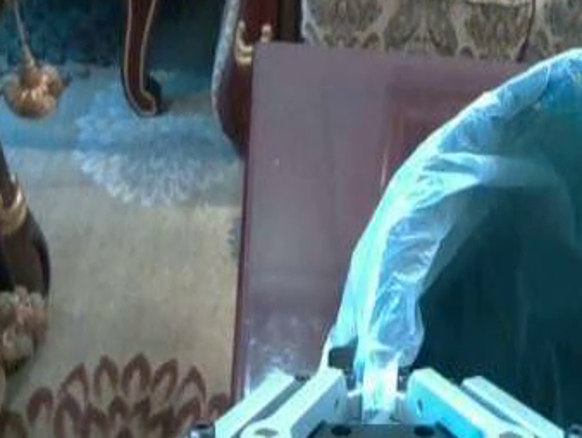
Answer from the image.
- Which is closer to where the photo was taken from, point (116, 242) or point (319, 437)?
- Point (319, 437), it seems.
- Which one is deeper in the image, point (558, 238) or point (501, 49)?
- That's point (501, 49).
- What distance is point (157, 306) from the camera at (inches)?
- That's 45.6 in.
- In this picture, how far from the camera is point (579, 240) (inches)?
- Point (579, 240) sits about 11.3 in away.
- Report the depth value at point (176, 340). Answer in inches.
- Roughly 44.0 in from the viewpoint.
